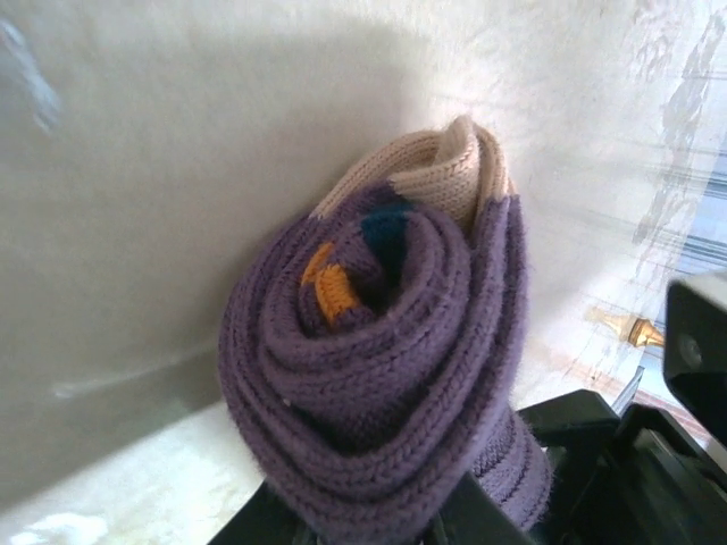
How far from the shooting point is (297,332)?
7.5 centimetres

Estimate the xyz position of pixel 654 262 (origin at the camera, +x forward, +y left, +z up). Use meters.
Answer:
(0.390, -0.263, 0.006)

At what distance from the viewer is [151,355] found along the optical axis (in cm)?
8.1

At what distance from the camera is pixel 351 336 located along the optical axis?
6.9 centimetres

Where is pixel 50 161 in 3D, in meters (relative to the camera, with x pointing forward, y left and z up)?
(0.061, 0.043, 0.015)

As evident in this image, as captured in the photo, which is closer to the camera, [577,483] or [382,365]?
[382,365]

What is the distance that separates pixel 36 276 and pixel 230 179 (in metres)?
0.034

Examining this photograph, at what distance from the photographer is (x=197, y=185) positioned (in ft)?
0.250

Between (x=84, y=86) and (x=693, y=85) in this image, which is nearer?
(x=84, y=86)

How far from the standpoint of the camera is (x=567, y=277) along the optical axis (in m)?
0.231

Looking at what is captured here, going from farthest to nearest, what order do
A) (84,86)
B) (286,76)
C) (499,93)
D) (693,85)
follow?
1. (693,85)
2. (499,93)
3. (286,76)
4. (84,86)

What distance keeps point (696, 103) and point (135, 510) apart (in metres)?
0.384

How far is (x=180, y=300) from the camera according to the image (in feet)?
0.267

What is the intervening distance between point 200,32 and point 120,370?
58 millimetres

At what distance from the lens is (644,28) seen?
0.628 ft

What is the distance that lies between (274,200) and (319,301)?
0.080 ft

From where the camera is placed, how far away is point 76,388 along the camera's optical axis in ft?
0.242

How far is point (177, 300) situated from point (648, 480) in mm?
147

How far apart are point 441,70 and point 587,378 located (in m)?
0.325

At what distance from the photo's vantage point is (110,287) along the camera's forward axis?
0.072m

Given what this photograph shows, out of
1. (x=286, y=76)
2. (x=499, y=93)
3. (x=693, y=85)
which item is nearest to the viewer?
(x=286, y=76)

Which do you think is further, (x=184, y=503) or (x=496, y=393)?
(x=184, y=503)

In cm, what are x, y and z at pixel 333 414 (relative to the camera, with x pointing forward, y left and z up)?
(6.7, 0.4, -2.2)
